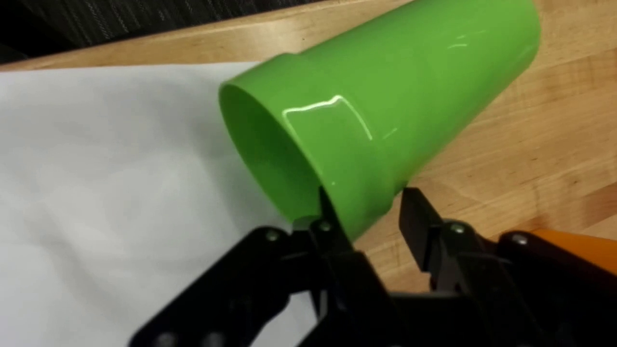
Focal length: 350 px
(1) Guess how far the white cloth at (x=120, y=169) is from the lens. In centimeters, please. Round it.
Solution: approx. 19 cm
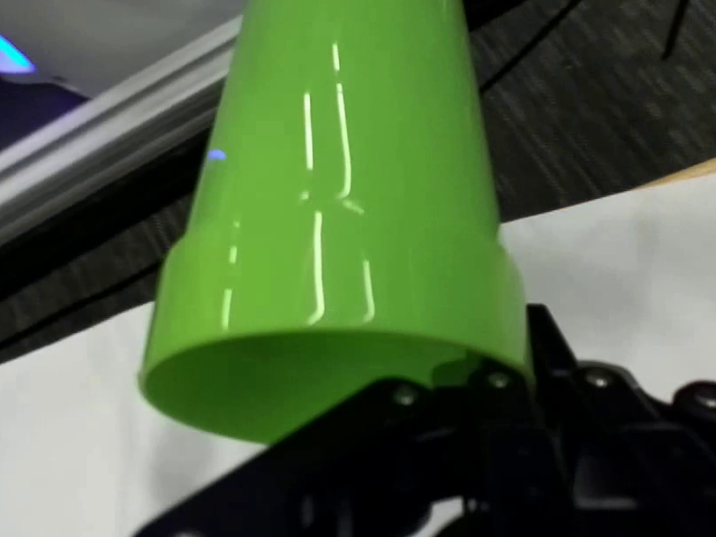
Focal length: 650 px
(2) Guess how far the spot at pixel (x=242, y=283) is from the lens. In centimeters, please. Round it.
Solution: approx. 12 cm
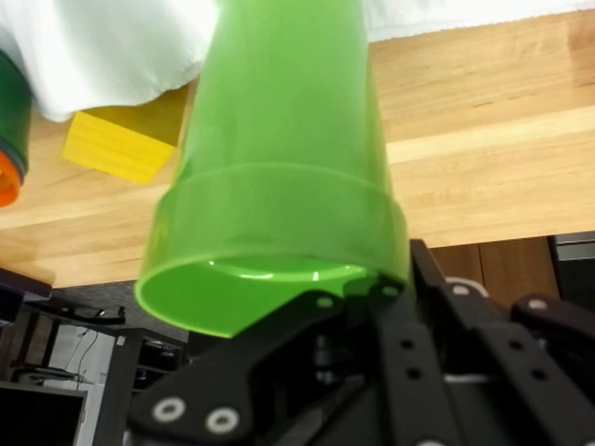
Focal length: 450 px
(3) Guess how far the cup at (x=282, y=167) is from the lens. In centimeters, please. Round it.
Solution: approx. 12 cm
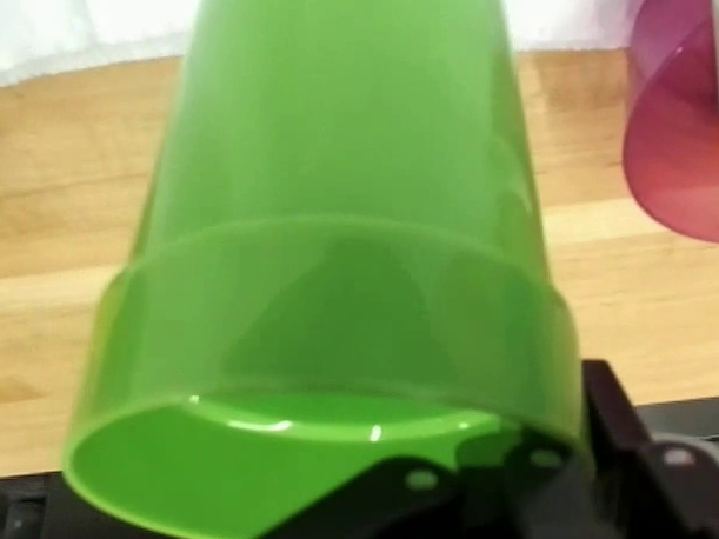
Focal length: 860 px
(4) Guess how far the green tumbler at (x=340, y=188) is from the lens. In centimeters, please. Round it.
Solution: approx. 13 cm
